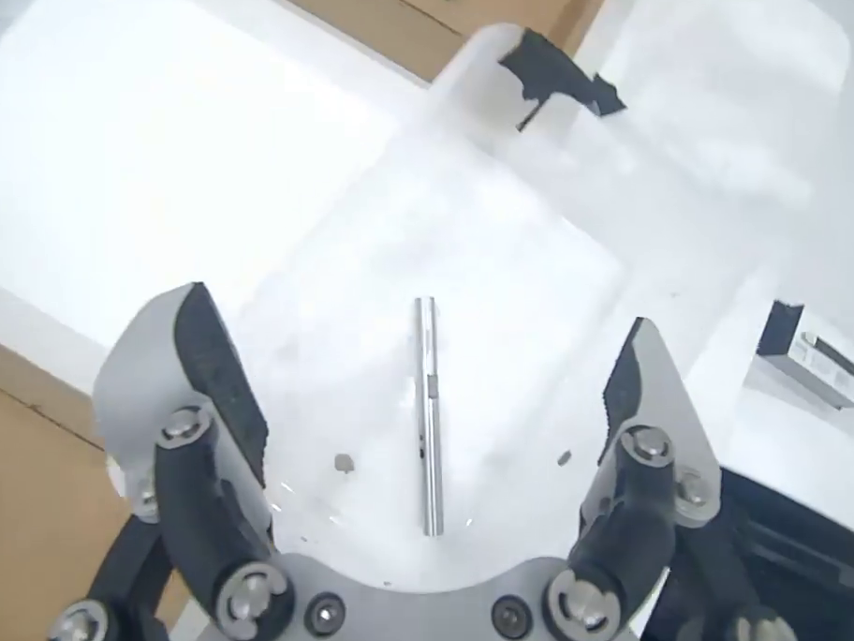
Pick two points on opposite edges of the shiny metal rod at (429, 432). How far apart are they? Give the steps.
Physical size ≈ 15.8 cm
Edge pixels: (424, 297), (433, 536)
Size in the image = √((433 - 424)² + (536 - 297)²) = 239 px
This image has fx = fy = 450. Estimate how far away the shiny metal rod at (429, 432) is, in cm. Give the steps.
Depth = focal length · physical size / size in the image = 450 · 15.8 / 239 = 29.7 cm
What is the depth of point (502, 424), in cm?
30.8
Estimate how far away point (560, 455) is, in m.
0.316
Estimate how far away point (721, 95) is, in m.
0.373
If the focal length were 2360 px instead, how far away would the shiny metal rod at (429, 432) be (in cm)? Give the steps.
Depth = focal length · physical size / size in the image = 2360 · 15.8 / 239 = 156.0 cm
